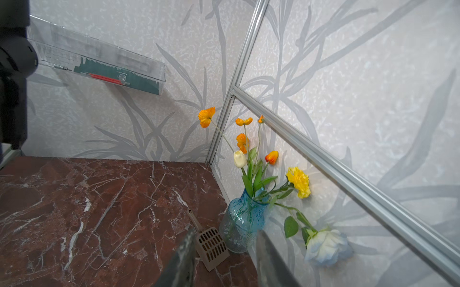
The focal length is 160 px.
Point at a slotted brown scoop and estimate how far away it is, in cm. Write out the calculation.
Position in the image: (209, 244)
Edge pixels: (191, 210), (219, 263)
Size in pixels = sqrt((219 - 191)**2 + (263 - 210)**2) = 60 px
Actual size ~ 18.7 cm
Distance = focal length * actual size / size in pixels = 160 * 18.7 / 60 = 49.9 cm
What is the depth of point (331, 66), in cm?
39.4
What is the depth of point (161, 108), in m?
0.687
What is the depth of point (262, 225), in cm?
50.8
